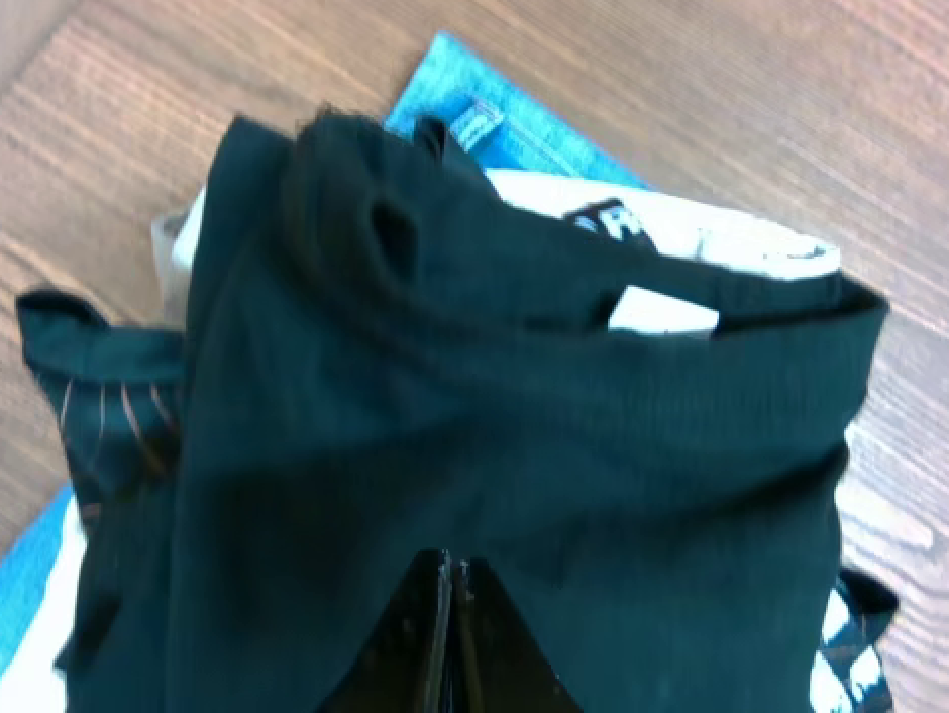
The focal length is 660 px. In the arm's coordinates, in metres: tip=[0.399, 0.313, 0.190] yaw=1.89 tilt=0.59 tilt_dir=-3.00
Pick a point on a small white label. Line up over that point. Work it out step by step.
Small white label: at (649, 312)
Where the gripper would land: (401, 483)
Error right in the image ≈ 0.078 m
Error up in the image ≈ 0.062 m
Image right, in the arm's axes = (cos(yaw), sin(yaw)) = (cos(1.89), sin(1.89)) = (-0.314, 0.949)
Image up, in the arm's axes = (-sin(yaw), cos(yaw)) = (-0.949, -0.314)
Move = error right * image right + error up * image up = 0.078 * (-0.314, 0.949) + 0.062 * (-0.949, -0.314) = (-0.083, 0.055) m
New position = tip + move = (0.399, 0.313) + (-0.083, 0.055) = (0.316, 0.368) m
Distance to move = sqrt((-0.083)^2 + 0.055^2) = 0.100 m
Lined up before moving (within 0.02 m)? 0.100 >= 0.02, so no
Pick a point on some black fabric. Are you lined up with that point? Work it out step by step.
Black fabric: at (425, 411)
Where the gripper would land: (401, 483)
Error right in the image ≈ 0.004 m
Error up in the image ≈ 0.028 m
Image right, in the arm's axes = (cos(yaw), sin(yaw)) = (cos(1.89), sin(1.89)) = (-0.314, 0.949)
Image up, in the arm's axes = (-sin(yaw), cos(yaw)) = (-0.949, -0.314)
Move = error right * image right + error up * image up = 0.004 * (-0.314, 0.949) + 0.028 * (-0.949, -0.314) = (-0.028, -0.005) m
New position = tip + move = (0.399, 0.313) + (-0.028, -0.005) = (0.371, 0.308) m
Distance to move = sqrt((-0.028)^2 + (-0.005)^2) = 0.028 m
Lined up (within 0.02 m)? 0.028 >= 0.02, so no
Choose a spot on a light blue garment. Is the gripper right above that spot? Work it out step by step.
Light blue garment: at (509, 134)
Where the gripper would land: (401, 483)
Error right in the image ≈ 0.040 m
Error up in the image ≈ 0.145 m
Image right, in the arm's axes = (cos(yaw), sin(yaw)) = (cos(1.89), sin(1.89)) = (-0.314, 0.949)
Image up, in the arm's axes = (-sin(yaw), cos(yaw)) = (-0.949, -0.314)
Move = error right * image right + error up * image up = 0.040 * (-0.314, 0.949) + 0.145 * (-0.949, -0.314) = (-0.150, -0.008) m
New position = tip + move = (0.399, 0.313) + (-0.150, -0.008) = (0.249, 0.305) m
Distance to move = sqrt((-0.150)^2 + (-0.008)^2) = 0.150 m
Lined up (within 0.02 m)? 0.150 >= 0.02, so no
